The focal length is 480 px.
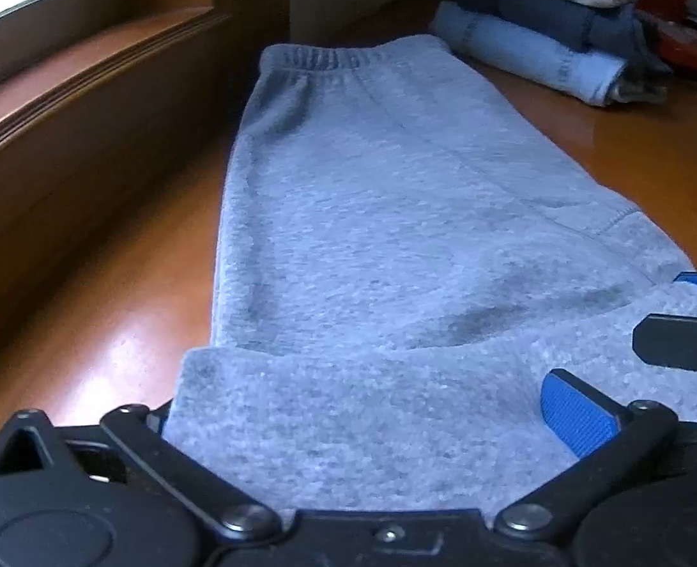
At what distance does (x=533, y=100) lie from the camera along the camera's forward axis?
416 mm

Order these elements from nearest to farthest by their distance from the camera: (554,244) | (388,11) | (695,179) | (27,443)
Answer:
(27,443)
(554,244)
(695,179)
(388,11)

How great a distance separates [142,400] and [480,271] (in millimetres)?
167

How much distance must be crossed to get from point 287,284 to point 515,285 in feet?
0.351

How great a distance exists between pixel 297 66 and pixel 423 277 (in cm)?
22.8

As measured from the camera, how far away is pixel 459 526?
61mm

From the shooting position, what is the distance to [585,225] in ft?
0.776

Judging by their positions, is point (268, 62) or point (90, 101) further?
point (268, 62)

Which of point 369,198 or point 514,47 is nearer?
point 369,198

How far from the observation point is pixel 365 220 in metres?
0.256

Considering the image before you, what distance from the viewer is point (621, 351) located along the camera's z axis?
159 millimetres

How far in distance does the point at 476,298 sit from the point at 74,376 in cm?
19.4

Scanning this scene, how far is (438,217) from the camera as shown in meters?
0.254

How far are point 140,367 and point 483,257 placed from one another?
0.173m

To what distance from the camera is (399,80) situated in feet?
1.151

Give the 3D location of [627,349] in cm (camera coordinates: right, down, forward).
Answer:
(10.5, 2.6, 15.9)

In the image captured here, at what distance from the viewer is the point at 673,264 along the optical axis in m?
0.207

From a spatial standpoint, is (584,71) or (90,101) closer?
(90,101)

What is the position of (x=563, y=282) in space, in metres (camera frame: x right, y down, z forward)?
(0.102, 0.000, 0.214)

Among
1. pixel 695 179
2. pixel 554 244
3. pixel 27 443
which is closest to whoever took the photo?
pixel 27 443

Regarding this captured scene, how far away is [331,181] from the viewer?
0.282m

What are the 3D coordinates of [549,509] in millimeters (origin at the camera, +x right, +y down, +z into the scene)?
(29, 34, 61)

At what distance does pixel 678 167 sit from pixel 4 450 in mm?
462
